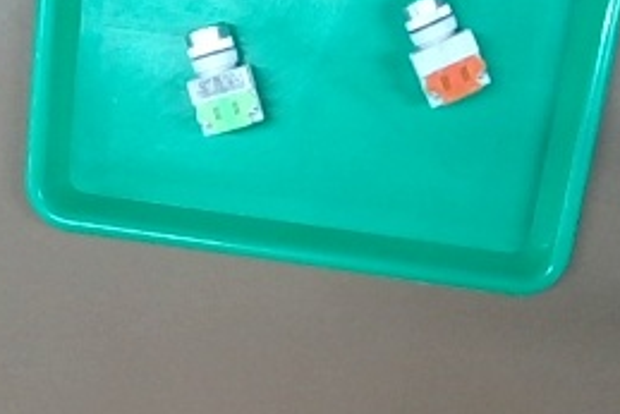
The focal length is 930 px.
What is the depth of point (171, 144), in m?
0.586
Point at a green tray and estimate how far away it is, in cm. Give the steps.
Location: (137, 192)
Endpoints: (36, 11), (606, 82)
Apparent size = √((606 - 36)² + (82 - 11)²) = 574 px
True size ≈ 33.8 cm
Distance from the camera = focal length · true size / apparent size = 930 · 33.8 / 574 = 54.8 cm
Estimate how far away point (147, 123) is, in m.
0.584
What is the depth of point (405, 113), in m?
0.573
